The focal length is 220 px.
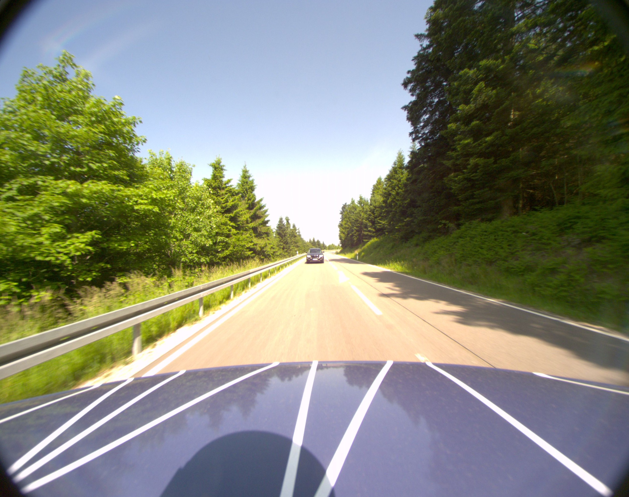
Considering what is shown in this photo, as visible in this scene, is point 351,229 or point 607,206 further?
point 351,229

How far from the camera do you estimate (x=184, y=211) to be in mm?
17625

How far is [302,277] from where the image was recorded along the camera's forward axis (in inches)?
529

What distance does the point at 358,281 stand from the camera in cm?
1066

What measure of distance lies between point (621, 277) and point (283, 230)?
63329 mm

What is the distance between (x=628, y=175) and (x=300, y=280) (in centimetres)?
1269

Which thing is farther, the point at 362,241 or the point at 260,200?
the point at 362,241

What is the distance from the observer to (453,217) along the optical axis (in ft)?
59.6

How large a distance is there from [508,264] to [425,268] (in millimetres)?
5398

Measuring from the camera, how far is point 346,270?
16268 millimetres

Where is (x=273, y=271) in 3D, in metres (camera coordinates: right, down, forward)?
(-2.88, 1.39, 15.06)

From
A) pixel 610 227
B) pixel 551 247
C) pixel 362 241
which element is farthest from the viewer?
pixel 362 241

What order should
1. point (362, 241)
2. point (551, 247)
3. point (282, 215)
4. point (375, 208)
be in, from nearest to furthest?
point (551, 247) → point (375, 208) → point (362, 241) → point (282, 215)

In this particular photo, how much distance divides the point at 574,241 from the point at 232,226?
24109 mm

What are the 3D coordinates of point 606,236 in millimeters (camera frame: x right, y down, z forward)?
(8966, -456, 6811)

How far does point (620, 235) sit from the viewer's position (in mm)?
6406

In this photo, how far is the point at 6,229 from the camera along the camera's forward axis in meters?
5.76

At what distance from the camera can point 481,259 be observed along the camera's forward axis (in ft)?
35.5

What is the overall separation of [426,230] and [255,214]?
66.1 feet

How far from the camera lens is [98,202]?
7.07 m

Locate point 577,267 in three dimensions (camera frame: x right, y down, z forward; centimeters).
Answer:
(789, 48, 665)

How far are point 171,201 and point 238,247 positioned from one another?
48.9 ft

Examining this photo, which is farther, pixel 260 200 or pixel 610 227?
pixel 260 200
